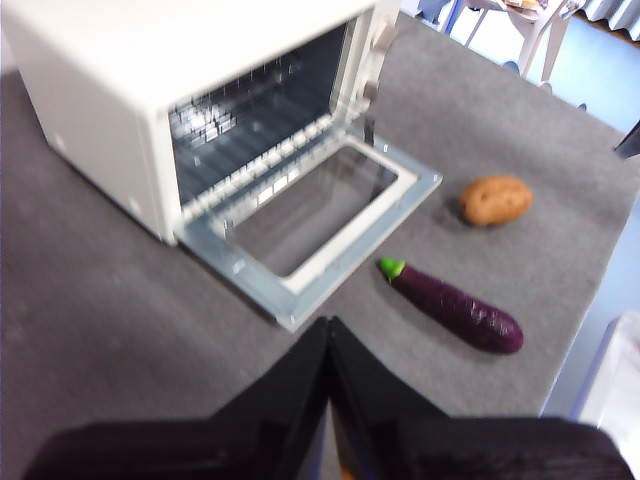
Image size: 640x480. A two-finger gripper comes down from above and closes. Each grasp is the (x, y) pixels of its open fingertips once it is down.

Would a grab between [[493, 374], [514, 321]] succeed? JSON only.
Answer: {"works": false, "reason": "off_balance"}

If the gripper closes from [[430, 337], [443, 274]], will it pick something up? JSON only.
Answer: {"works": true}

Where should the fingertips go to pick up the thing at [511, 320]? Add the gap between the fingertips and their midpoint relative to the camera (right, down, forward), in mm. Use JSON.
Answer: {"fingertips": [[434, 339], [466, 288]], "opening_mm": 82, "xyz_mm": [136, 80, 500]}

